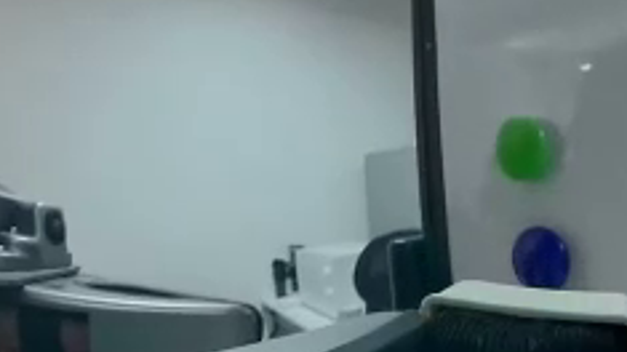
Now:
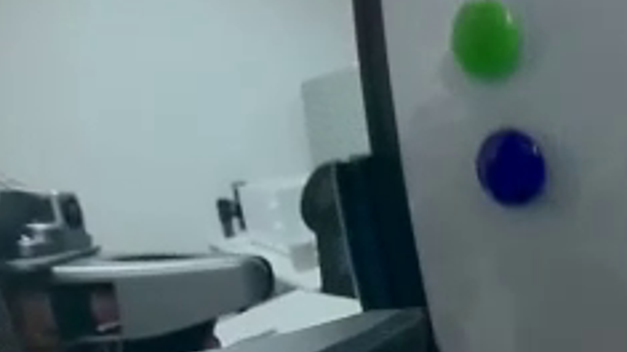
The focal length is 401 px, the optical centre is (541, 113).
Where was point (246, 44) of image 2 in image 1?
[315, 117]
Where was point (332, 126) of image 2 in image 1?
[390, 200]
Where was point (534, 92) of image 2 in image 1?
[568, 191]
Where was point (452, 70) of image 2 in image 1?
[496, 170]
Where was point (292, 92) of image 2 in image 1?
[354, 162]
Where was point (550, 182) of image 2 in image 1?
[575, 272]
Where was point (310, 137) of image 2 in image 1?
[369, 207]
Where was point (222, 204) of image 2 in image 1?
[278, 264]
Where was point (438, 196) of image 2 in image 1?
[480, 278]
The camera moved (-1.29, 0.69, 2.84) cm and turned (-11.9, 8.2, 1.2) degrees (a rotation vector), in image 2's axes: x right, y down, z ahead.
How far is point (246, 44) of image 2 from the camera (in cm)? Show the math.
In image 1: (315, 117)
Lens distortion: too large to triangulate
Estimated depth ≈ 196.5 cm
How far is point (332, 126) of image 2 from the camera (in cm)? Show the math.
In image 1: (390, 200)
Lens distortion: too large to triangulate
Estimated depth ≈ 208.9 cm
